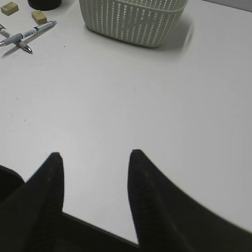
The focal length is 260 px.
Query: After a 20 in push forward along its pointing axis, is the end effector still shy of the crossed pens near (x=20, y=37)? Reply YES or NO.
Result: NO
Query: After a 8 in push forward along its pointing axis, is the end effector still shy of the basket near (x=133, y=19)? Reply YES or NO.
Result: YES
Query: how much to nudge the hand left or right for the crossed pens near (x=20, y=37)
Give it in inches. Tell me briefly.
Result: From here, 5.5 in to the left.
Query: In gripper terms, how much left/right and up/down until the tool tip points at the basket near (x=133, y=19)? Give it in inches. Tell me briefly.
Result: It needs 2.9 in to the right and 1.5 in up.
